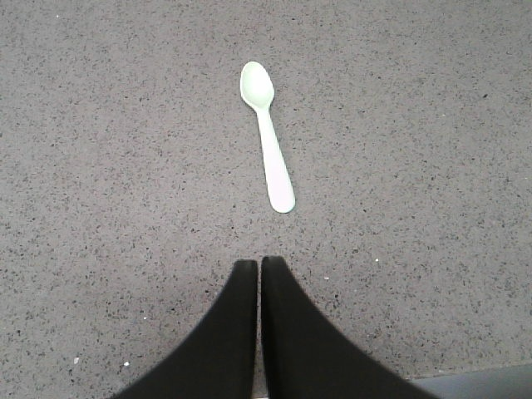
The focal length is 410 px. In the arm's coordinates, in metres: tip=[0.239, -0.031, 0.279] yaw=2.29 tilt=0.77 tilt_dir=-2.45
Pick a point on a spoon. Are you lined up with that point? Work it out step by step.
Spoon: pixel (255, 83)
Where the gripper would land if lowered straight down: (241, 325)
Offset right in the image ≈ 0.009 m
Offset up in the image ≈ 0.222 m
Image right, in the arm's axes = (cos(yaw), sin(yaw)) = (cos(2.29), sin(2.29)) = (-0.659, 0.752)
Image up, in the arm's axes = (-sin(yaw), cos(yaw)) = (-0.752, -0.659)
Move = offset right × image right + offset up × image up = 0.009 × (-0.659, 0.752) + 0.222 × (-0.752, -0.659) = (-0.173, -0.140) m
Goal = tip + move = (0.239, -0.031) + (-0.173, -0.140) = (0.066, -0.171) m
Distance to move = √((-0.173)² + (-0.140)²) = 0.223 m
Lined up (within 0.02 m)? 0.223 ≥ 0.02, so no
